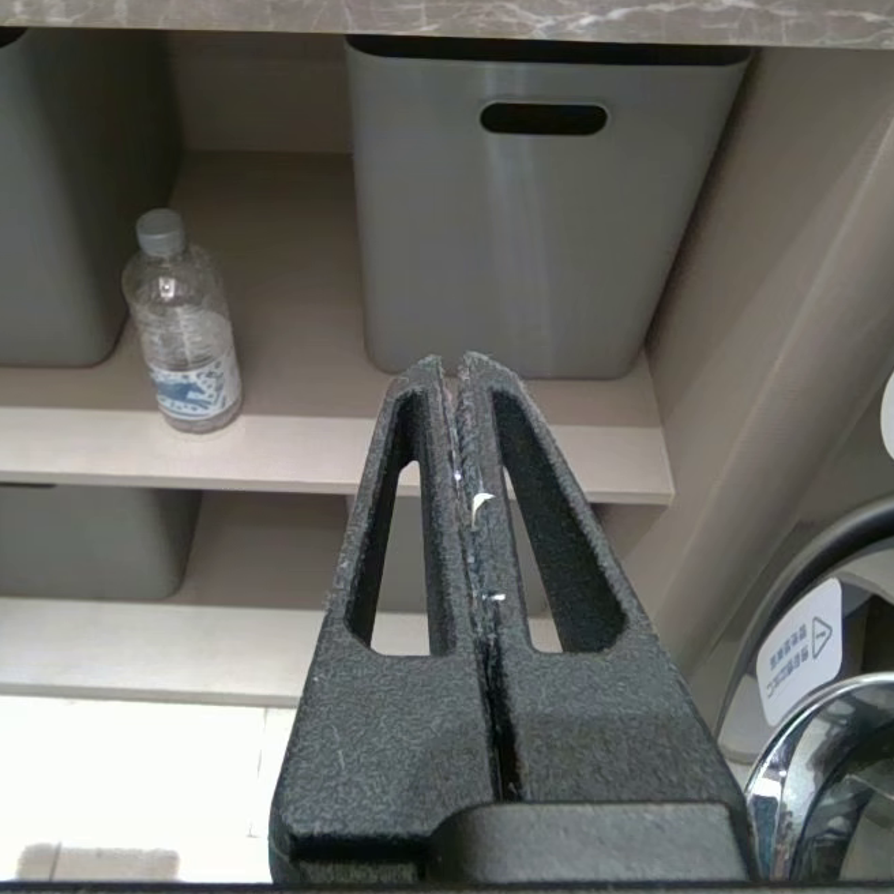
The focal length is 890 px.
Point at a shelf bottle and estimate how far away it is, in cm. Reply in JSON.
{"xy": [181, 322], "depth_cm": 65.0}
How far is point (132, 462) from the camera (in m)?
0.722
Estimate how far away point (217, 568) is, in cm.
112.4
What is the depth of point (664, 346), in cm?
73.8
